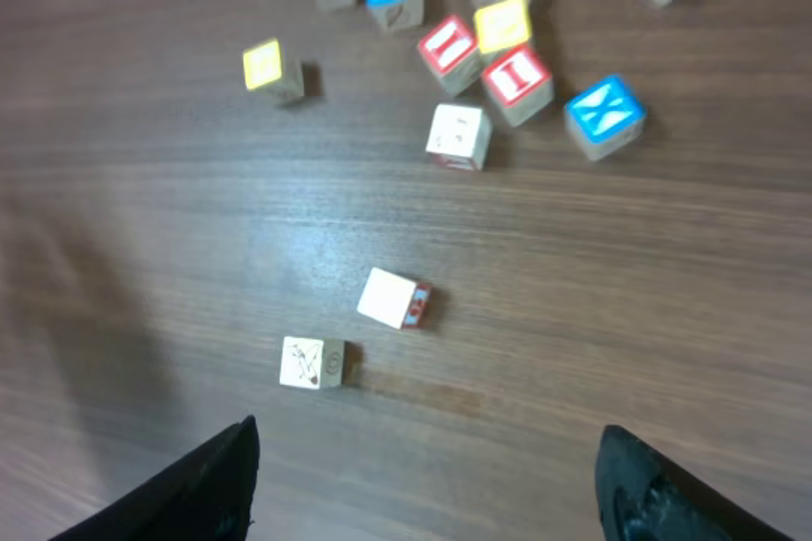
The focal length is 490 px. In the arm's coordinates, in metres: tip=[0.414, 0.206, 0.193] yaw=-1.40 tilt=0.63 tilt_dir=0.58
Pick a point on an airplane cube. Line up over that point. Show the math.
Airplane cube: at (603, 111)
Spot straight below the gripper: (524, 374)
Gap right in the image ≈ 0.049 m
Gap up in the image ≈ 0.146 m
Image right, in the arm's axes = (cos(yaw), sin(yaw)) = (cos(-1.40), sin(-1.40)) = (0.170, -0.985)
Image up, in the arm's axes = (-sin(yaw), cos(yaw)) = (0.985, 0.170)
Move = gap right * image right + gap up * image up = 0.049 * (0.170, -0.985) + 0.146 * (0.985, 0.170) = (0.152, -0.023) m
Goal = tip + move = (0.414, 0.206) + (0.152, -0.023) = (0.566, 0.183) m
Distance to move = sqrt(0.152^2 + (-0.023)^2) = 0.154 m
Lined up before moving (within 0.02 m)? 0.154 >= 0.02, so no
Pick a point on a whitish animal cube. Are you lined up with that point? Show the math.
Whitish animal cube: at (313, 355)
Spot straight below the gripper: (524, 374)
Gap right in the image ≈ -0.126 m
Gap up in the image ≈ 0.011 m
Image right, in the arm's axes = (cos(yaw), sin(yaw)) = (cos(-1.40), sin(-1.40)) = (0.170, -0.985)
Image up, in the arm's axes = (-sin(yaw), cos(yaw)) = (0.985, 0.170)
Move = gap right * image right + gap up * image up = -0.126 * (0.170, -0.985) + 0.011 * (0.985, 0.170) = (-0.011, 0.126) m
Goal = tip + move = (0.414, 0.206) + (-0.011, 0.126) = (0.403, 0.332) m
Distance to move = sqrt((-0.011)^2 + 0.126^2) = 0.126 m
Lined up (within 0.02 m)? 0.126 >= 0.02, so no
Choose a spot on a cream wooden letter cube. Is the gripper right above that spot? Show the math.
Cream wooden letter cube: at (393, 301)
Spot straight below the gripper: (524, 374)
Gap right in the image ≈ -0.074 m
Gap up in the image ≈ 0.043 m
Image right, in the arm's axes = (cos(yaw), sin(yaw)) = (cos(-1.40), sin(-1.40)) = (0.170, -0.985)
Image up, in the arm's axes = (-sin(yaw), cos(yaw)) = (0.985, 0.170)
Move = gap right * image right + gap up * image up = -0.074 * (0.170, -0.985) + 0.043 * (0.985, 0.170) = (0.030, 0.080) m
Goal = tip + move = (0.414, 0.206) + (0.030, 0.080) = (0.444, 0.286) m
Distance to move = sqrt(0.030^2 + 0.080^2) = 0.085 m
Lined up (within 0.02 m)? 0.085 >= 0.02, so no
